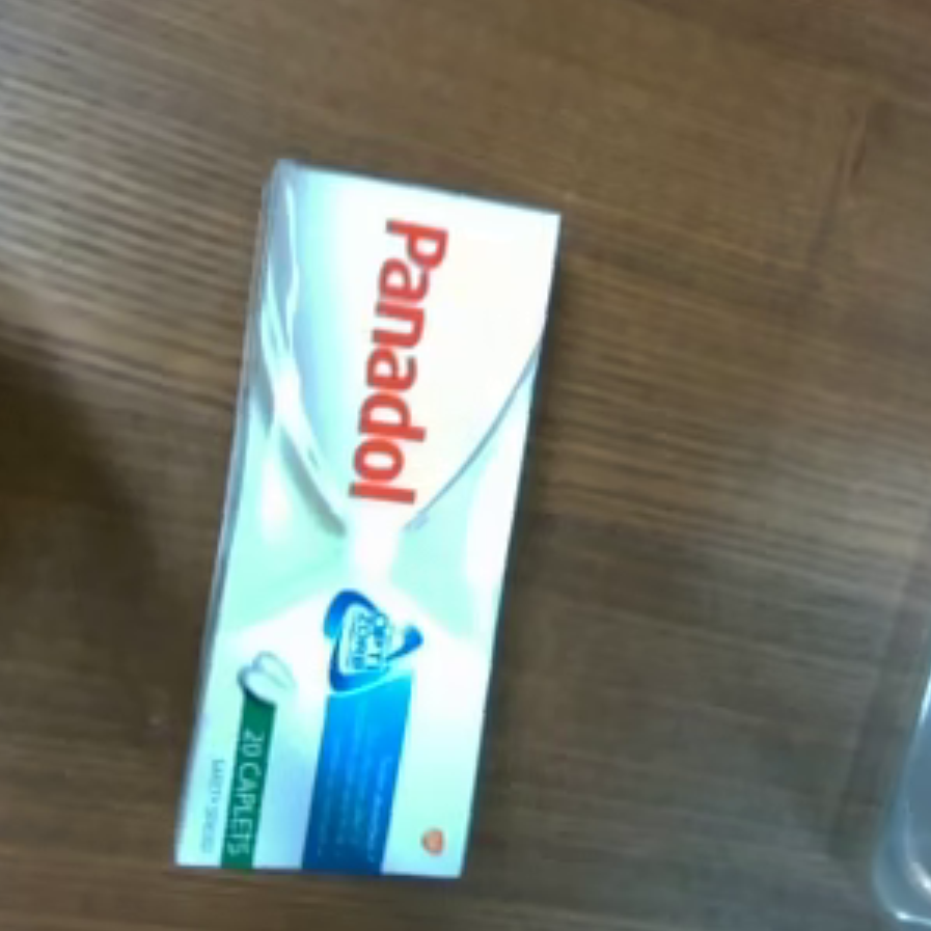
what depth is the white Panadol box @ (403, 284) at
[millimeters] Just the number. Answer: 170
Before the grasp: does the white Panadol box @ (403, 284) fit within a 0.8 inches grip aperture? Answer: No.
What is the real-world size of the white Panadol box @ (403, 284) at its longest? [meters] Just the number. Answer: 0.118
